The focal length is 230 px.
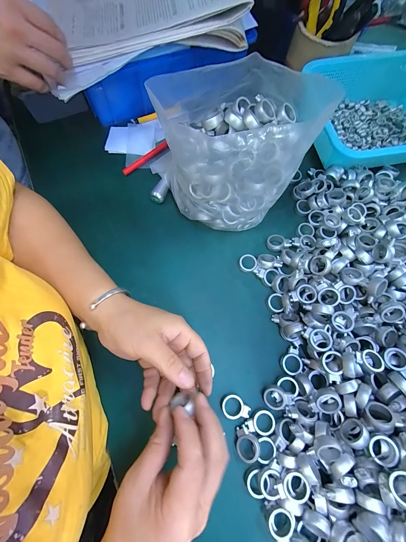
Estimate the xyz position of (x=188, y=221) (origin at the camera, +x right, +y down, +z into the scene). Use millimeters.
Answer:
(-23, -77, 361)

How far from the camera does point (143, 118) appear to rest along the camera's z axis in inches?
16.27

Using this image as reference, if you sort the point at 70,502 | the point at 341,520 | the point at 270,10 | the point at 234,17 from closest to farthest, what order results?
the point at 70,502 < the point at 341,520 < the point at 234,17 < the point at 270,10

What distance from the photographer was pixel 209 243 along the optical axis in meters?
0.350

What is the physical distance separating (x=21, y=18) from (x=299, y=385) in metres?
0.506

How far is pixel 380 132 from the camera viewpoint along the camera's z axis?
0.407m

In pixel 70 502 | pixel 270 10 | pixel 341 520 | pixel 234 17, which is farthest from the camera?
pixel 270 10

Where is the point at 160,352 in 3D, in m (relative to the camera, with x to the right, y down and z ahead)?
(-0.038, 0.072, 0.207)

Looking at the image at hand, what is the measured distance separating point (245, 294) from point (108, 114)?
404 mm

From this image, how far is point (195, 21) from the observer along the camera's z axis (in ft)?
1.011

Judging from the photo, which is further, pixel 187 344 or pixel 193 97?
pixel 193 97

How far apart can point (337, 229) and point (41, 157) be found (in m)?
0.498

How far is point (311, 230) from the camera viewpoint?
14.00 inches

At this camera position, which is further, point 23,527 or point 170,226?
point 170,226

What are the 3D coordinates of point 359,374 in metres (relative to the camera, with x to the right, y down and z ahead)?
(0.189, 0.124, 0.282)

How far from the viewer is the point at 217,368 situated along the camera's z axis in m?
0.298

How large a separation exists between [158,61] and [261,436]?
53.2 centimetres

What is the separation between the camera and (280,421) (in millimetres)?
275

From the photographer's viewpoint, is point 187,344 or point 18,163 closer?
point 187,344

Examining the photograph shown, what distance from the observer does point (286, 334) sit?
29.5cm

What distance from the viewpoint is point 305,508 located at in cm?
24.3

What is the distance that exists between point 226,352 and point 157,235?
194 millimetres

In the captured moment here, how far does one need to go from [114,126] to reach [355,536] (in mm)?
622
